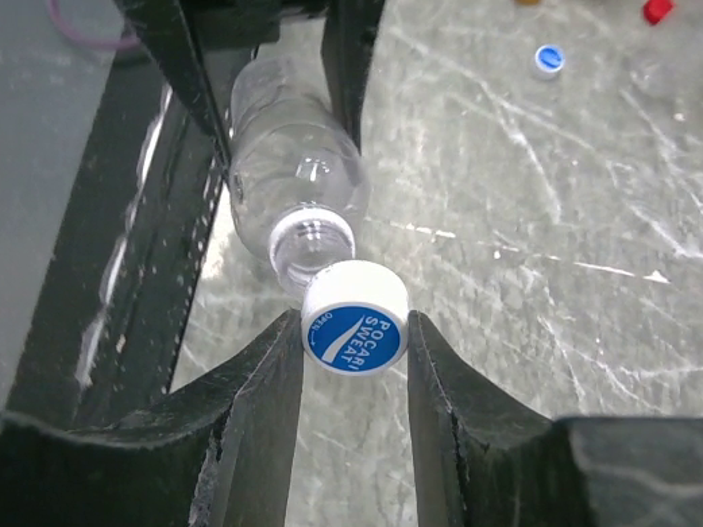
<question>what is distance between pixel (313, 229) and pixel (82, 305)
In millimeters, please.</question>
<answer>325mm</answer>
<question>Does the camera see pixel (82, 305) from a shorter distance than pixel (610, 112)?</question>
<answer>yes</answer>
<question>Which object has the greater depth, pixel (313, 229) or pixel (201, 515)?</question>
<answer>pixel (313, 229)</answer>
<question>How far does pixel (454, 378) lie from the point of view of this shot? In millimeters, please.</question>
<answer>95mm</answer>
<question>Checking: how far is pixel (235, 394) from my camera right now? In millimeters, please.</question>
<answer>89mm</answer>
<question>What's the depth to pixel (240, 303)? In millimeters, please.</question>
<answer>452mm</answer>
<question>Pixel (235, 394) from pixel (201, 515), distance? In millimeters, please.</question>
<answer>25mm</answer>
